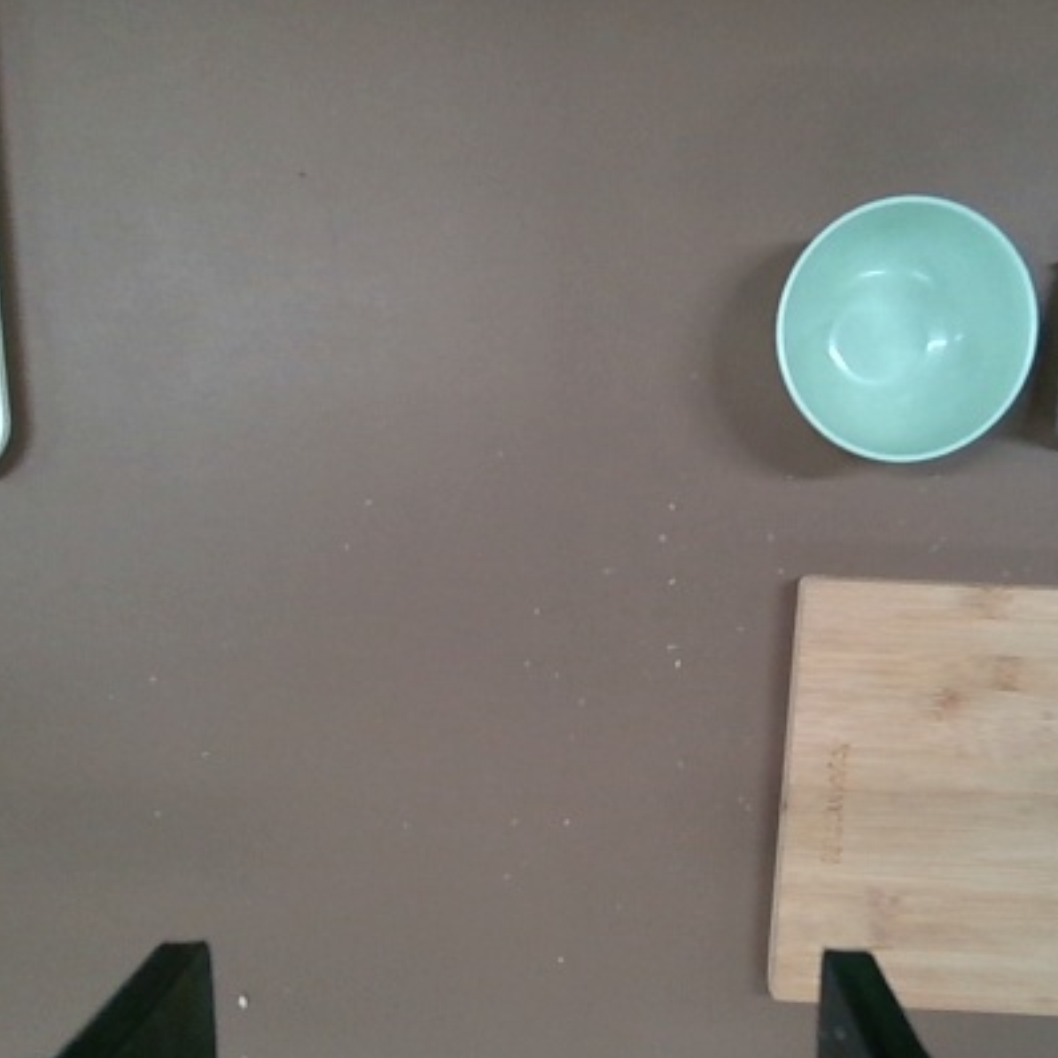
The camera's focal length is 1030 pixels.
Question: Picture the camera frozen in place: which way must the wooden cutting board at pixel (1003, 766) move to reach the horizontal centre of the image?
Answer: left

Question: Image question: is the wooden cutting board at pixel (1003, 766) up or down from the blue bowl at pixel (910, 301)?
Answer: down

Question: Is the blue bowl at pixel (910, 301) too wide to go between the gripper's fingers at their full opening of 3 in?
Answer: yes

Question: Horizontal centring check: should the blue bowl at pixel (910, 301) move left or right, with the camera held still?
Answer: left

